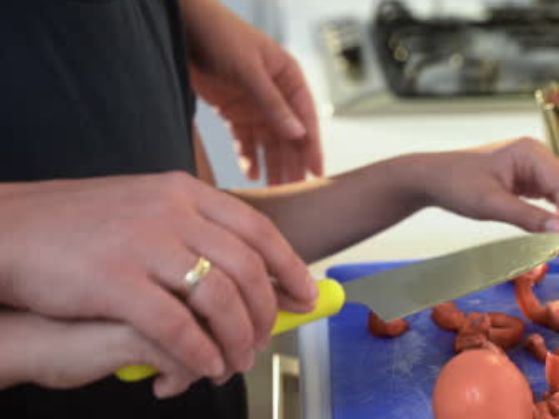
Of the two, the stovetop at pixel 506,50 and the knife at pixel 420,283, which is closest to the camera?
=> knife
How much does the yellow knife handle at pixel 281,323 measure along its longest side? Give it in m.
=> 0.149
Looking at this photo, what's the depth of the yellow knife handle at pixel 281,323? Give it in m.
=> 0.909
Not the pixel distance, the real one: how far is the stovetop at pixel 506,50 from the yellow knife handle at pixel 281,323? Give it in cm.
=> 94.9
